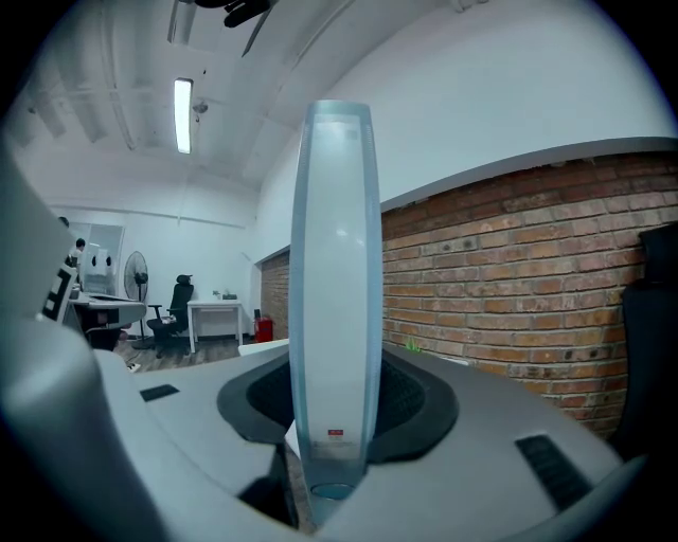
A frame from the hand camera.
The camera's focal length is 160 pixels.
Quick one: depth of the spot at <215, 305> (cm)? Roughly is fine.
205 centimetres from the camera.
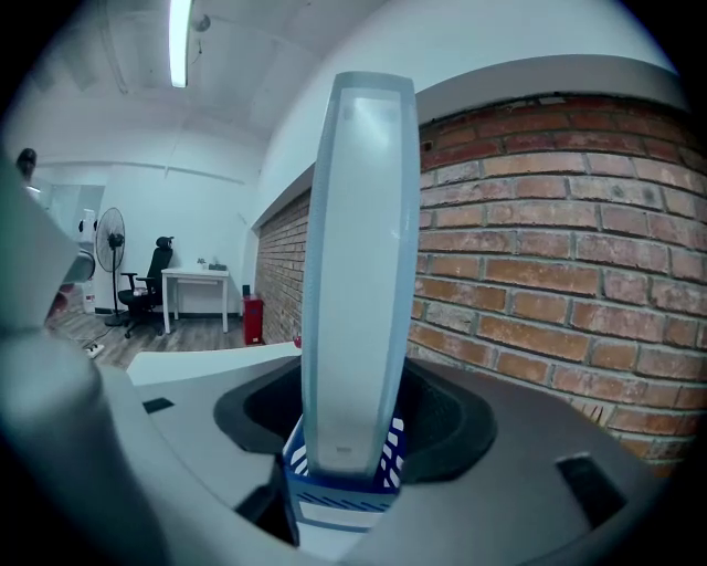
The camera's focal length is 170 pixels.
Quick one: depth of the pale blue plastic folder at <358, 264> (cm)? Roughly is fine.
6 centimetres from the camera.
